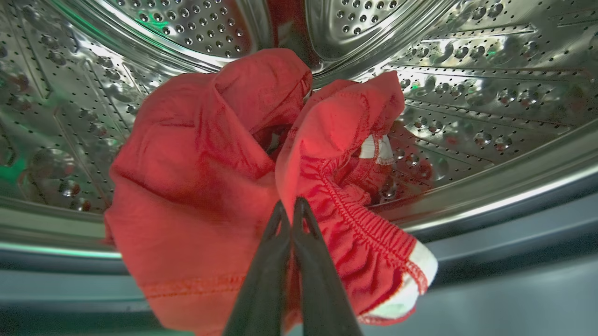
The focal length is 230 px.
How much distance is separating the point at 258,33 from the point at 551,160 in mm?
268

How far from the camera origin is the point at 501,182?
4.88 inches

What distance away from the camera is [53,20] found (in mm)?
176

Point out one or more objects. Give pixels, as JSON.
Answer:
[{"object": "bright red clothes", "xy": [201, 177]}, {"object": "steel drum", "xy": [467, 70]}]

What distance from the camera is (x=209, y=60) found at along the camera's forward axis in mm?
265

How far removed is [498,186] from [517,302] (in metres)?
0.059

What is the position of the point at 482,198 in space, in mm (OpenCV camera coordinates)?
(104, 20, 125)

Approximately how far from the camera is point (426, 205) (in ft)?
0.473

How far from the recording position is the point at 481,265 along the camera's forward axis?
0.354ft

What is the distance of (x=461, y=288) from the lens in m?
0.107

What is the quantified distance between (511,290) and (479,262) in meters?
0.016

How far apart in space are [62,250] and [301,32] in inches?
10.62

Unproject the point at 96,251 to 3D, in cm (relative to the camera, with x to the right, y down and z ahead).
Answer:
(-10.0, 4.5, 11.3)

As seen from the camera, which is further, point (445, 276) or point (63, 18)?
point (63, 18)

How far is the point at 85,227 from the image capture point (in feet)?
0.402

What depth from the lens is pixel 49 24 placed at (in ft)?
0.571

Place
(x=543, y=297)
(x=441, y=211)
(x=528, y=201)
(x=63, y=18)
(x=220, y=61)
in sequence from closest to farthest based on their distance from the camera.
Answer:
(x=543, y=297) < (x=528, y=201) < (x=441, y=211) < (x=63, y=18) < (x=220, y=61)

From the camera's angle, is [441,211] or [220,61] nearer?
[441,211]
